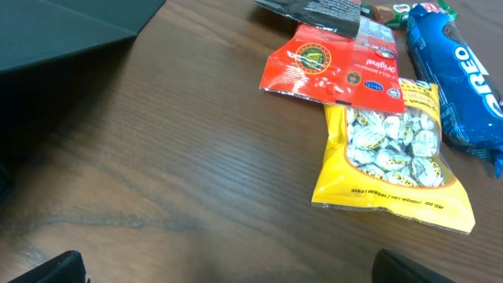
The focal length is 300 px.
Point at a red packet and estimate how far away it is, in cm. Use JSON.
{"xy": [329, 68], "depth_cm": 23.8}
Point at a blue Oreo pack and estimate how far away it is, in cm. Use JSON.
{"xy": [448, 65], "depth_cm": 27.6}
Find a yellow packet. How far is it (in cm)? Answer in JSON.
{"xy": [386, 173], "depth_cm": 19.8}
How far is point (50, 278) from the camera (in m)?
0.077
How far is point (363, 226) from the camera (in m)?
0.214
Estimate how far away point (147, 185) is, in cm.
20.3
